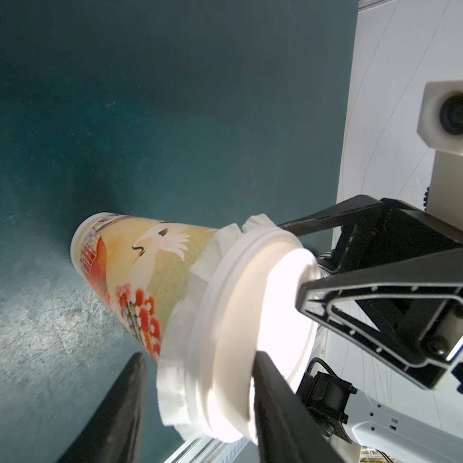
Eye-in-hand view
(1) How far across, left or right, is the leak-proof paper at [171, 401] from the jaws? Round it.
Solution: Left 1 centimetre.
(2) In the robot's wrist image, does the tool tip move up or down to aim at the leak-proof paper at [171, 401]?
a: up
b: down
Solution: b
